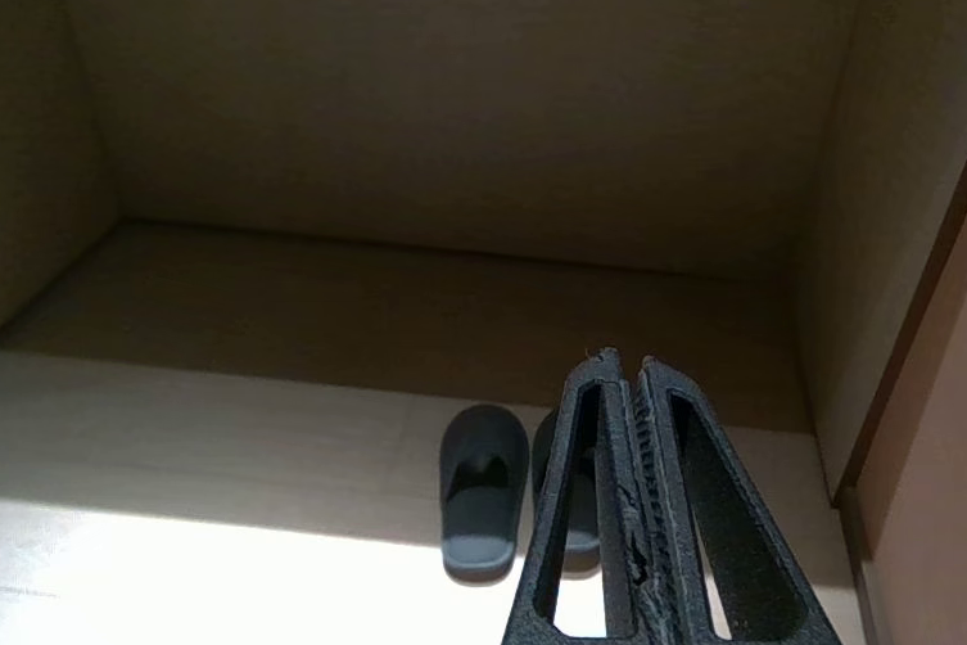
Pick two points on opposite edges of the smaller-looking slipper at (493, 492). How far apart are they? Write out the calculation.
Actual size ≈ 9.7 cm
Edge pixels: (441, 492), (523, 492)
Size in the image = 523 - 441 = 82 px
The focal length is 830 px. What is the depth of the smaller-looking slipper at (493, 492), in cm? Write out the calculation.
Distance = focal length · actual size / size in the image = 830 · 9.7 / 82 = 98.2 cm
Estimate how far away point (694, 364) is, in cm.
123.2
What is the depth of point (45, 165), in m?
1.229
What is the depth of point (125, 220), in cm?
143.0
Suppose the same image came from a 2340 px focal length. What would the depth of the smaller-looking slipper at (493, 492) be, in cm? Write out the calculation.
Distance = focal length · actual size / size in the image = 2340 · 9.7 / 82 = 276.8 cm
